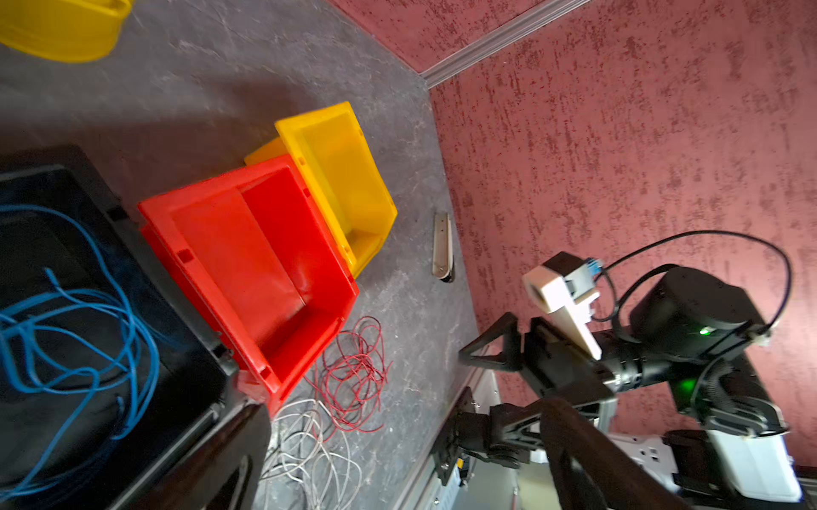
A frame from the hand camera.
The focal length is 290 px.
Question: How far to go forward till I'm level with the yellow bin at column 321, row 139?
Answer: 32.0 cm

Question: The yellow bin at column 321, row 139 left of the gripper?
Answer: Yes

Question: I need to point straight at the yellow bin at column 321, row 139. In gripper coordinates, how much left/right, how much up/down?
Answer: 10.5 cm to the left, 4.5 cm up

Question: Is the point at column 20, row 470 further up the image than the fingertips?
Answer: No

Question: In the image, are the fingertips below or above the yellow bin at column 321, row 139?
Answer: Below

